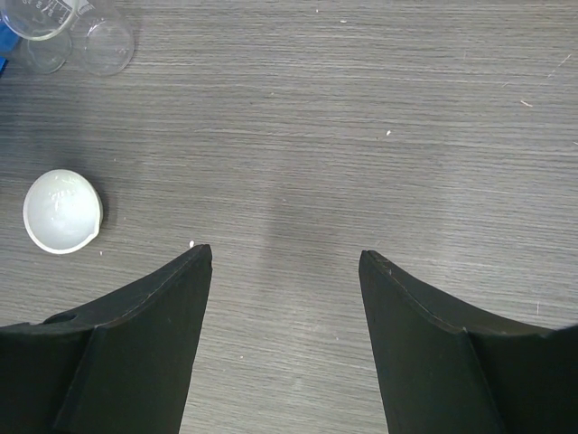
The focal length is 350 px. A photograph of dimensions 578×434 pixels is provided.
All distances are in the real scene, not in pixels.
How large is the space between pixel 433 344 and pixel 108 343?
65 mm

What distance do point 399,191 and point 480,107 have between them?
0.268ft

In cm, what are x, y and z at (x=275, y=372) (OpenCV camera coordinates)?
(-1.2, 12.0, 27.1)

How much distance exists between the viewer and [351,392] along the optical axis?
10.36 inches

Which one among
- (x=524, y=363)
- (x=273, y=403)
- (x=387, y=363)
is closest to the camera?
(x=524, y=363)

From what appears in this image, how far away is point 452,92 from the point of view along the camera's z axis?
0.252m

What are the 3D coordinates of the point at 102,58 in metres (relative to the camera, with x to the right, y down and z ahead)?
(-0.157, -0.132, 0.292)

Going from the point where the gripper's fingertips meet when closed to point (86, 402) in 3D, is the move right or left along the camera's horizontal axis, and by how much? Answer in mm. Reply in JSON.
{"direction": "left", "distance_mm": 34}

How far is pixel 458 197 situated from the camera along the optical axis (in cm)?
25.2

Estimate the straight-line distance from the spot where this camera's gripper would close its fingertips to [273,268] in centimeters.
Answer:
12.5

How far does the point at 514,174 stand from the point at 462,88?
0.233ft

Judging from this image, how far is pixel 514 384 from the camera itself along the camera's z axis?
2.08 inches

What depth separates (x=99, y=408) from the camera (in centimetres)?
6.7

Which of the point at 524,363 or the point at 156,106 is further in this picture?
the point at 156,106

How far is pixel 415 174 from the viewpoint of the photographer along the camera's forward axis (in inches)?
10.09

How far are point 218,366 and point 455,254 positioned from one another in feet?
0.655

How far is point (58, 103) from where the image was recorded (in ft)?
0.980

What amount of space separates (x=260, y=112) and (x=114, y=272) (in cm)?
17.7

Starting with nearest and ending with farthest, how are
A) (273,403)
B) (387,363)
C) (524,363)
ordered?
(524,363) < (387,363) < (273,403)

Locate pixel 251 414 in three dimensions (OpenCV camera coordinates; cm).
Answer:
(-3.0, 15.4, 27.4)

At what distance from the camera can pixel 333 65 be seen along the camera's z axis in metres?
0.265

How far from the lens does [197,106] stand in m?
0.280

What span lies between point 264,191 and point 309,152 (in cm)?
4.5

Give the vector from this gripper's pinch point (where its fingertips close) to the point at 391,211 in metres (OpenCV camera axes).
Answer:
(0.077, -0.022, 0.109)

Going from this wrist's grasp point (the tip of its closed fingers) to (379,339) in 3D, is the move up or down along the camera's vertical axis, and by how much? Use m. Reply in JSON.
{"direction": "down", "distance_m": 0.023}

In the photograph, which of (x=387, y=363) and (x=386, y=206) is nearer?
(x=387, y=363)

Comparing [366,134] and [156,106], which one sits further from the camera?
[156,106]
